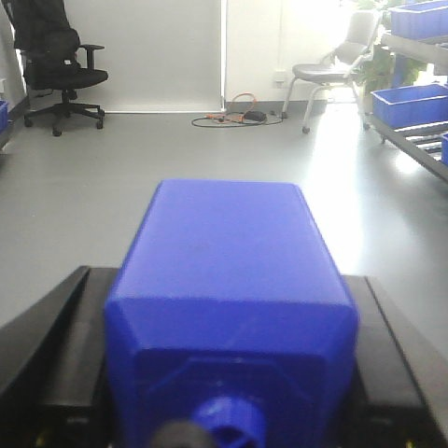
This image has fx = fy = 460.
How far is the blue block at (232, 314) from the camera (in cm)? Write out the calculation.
Physical size ≈ 4.2 cm
Opposite edges: (105, 314), (357, 314)
Apparent size = 357 - 105 = 252 px
Distance = focal length * physical size / apparent size = 460 * 4.2 / 252 = 7.7 cm
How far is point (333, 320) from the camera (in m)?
0.076
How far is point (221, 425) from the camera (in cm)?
6.9
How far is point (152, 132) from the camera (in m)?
3.550
